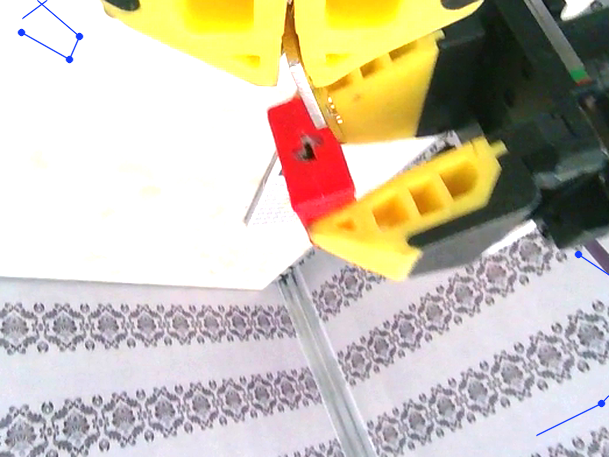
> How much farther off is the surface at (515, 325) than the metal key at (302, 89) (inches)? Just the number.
22.8
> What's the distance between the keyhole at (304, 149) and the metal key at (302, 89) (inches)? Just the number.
2.3
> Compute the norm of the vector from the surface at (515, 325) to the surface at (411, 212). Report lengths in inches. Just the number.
24.2
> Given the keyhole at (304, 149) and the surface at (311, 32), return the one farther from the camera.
keyhole at (304, 149)
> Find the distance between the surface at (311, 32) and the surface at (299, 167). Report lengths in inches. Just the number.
3.0
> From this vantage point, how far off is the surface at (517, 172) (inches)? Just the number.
5.2
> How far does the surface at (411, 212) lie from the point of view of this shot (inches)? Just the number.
5.6
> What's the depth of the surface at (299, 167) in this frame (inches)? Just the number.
5.7
